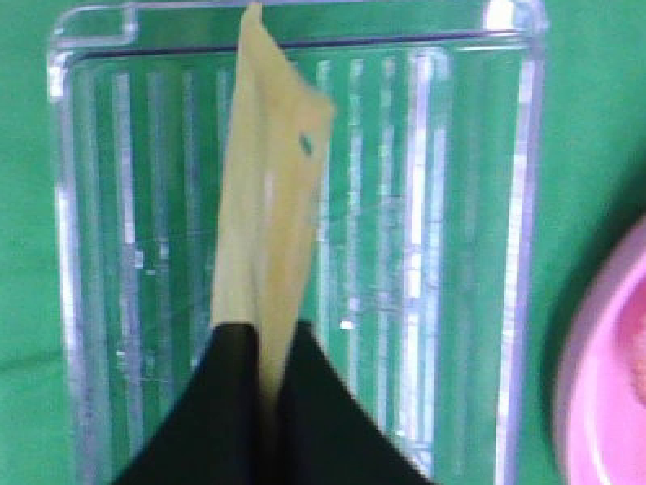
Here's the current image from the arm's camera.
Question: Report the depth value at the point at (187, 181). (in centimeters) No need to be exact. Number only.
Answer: 26

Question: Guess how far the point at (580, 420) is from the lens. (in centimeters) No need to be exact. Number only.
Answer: 30

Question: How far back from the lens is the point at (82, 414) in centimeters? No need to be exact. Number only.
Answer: 27

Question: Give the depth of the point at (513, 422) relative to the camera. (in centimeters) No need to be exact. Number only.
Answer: 32

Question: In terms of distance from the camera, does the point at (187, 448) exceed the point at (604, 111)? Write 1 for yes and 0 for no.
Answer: 0

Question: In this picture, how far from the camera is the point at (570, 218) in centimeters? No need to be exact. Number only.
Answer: 30

